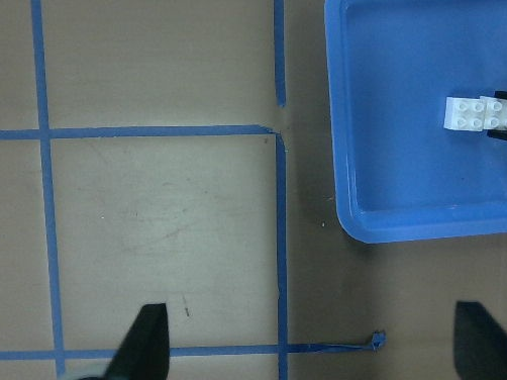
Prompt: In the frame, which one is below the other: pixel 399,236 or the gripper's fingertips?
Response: In the frame, the gripper's fingertips are below pixel 399,236.

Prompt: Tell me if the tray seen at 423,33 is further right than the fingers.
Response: yes

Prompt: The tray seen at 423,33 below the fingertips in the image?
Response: No.

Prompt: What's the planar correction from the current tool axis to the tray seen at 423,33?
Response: Go 13.3 cm right and 12.8 cm up.

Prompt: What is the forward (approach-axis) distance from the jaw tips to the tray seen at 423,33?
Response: About 33.3 cm, forward only.

